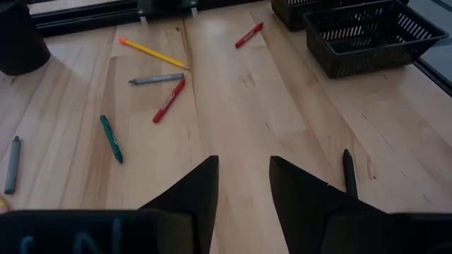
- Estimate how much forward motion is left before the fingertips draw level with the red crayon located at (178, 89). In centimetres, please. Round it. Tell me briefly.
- Something like 24 centimetres.
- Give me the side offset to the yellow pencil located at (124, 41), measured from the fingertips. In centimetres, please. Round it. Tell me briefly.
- About 21 centimetres left.
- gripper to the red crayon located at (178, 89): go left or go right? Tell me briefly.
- The answer is left.
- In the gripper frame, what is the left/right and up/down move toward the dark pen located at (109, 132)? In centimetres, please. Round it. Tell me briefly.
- The gripper should go 17 centimetres left and 5 centimetres down.
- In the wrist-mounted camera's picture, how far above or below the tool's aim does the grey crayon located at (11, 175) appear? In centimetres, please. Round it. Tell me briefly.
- About 9 centimetres down.
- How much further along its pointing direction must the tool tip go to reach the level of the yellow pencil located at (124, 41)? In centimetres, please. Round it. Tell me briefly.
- Looks like 37 centimetres.
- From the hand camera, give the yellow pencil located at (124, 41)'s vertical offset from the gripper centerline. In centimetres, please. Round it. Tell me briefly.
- Estimate: 7 centimetres up.
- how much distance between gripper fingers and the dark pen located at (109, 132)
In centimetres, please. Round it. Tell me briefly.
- 25 centimetres from the fingertips.
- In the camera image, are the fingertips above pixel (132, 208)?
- Yes.
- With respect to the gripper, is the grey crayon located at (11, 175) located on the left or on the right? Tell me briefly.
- I'd say left.
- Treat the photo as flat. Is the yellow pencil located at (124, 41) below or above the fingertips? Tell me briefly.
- In the photo, the yellow pencil located at (124, 41) is above the fingertips.
